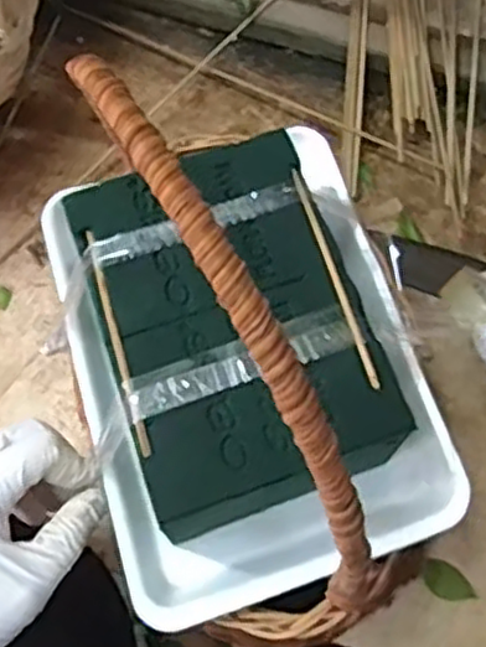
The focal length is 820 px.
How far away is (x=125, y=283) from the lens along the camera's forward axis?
1.171 ft

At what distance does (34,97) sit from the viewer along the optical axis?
64.4cm

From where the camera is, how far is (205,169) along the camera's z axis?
0.38m

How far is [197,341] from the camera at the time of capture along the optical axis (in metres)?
0.35

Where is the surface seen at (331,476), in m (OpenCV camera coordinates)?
(0.029, 0.050, 0.271)

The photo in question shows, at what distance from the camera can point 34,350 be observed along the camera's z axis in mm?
573

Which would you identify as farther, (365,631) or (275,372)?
(365,631)

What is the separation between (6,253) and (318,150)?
0.27 metres

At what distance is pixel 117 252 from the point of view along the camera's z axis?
14.19 inches

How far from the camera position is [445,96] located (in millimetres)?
613

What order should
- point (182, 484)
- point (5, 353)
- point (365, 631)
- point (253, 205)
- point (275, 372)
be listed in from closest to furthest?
point (275, 372) < point (182, 484) < point (253, 205) < point (365, 631) < point (5, 353)

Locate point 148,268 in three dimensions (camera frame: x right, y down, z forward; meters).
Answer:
(-0.041, -0.024, 0.358)

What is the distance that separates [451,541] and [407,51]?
0.36 meters

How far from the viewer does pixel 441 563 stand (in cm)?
52.6

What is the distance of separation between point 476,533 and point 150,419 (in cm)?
28.9

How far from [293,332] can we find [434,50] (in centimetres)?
37.3

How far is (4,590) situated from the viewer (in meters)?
0.37

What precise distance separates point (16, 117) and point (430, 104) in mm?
318

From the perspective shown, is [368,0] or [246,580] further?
[368,0]

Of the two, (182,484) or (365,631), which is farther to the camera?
(365,631)

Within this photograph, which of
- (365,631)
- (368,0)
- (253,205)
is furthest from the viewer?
(368,0)

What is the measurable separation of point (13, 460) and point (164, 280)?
0.11 m

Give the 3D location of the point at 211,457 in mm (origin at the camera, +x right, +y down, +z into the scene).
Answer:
(-12, 53, 332)
